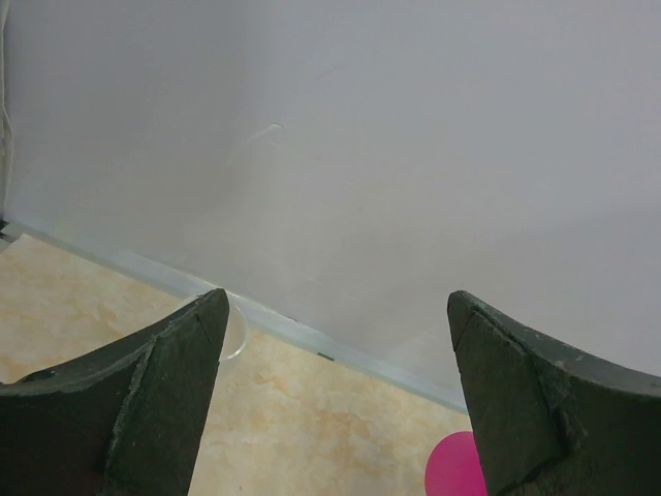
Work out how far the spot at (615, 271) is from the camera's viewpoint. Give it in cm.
It's about 46.0 cm away.
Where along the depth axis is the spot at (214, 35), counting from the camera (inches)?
It's roughly 13.7 in from the lens.
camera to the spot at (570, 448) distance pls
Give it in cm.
The spot at (570, 448) sits about 7.0 cm away.
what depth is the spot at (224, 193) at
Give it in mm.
Roughly 451 mm from the viewpoint.
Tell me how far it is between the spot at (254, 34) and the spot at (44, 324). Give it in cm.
35.4 cm or so.
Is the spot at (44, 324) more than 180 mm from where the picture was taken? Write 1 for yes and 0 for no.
1
